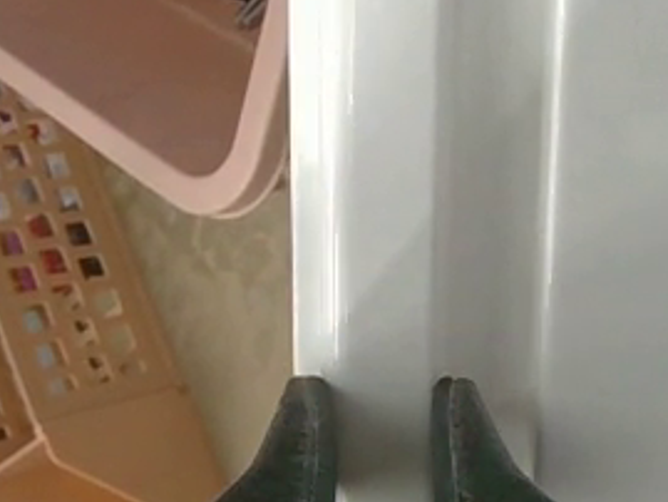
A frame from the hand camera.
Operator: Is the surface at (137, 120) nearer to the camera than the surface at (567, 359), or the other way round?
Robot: surface at (567, 359)
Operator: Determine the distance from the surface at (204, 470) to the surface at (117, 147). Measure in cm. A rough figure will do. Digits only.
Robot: 26
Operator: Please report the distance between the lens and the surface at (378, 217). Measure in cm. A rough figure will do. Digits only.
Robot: 14
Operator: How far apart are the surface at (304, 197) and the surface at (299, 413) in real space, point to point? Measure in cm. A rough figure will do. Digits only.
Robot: 3
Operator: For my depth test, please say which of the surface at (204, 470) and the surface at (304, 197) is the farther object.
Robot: surface at (204, 470)
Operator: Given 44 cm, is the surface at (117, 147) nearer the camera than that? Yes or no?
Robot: Yes
